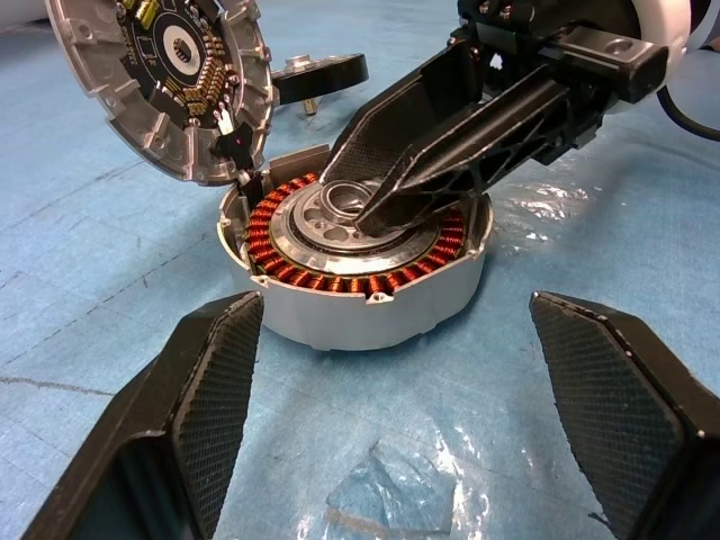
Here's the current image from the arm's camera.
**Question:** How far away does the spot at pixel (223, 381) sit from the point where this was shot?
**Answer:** 78 millimeters

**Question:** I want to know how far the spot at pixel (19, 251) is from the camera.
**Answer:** 199 millimeters

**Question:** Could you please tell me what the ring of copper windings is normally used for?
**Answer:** Creating a magnetic field

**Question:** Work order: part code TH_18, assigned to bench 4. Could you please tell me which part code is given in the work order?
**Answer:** The part code is TH_18.

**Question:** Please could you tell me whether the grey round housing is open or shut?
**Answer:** The grey round housing is open.

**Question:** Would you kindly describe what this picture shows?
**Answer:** A black robotic gripper reaches into a grey round housing with copper coils and a metal centre, on a worn blue surface with a circuit board cover and a dark disc nearby.

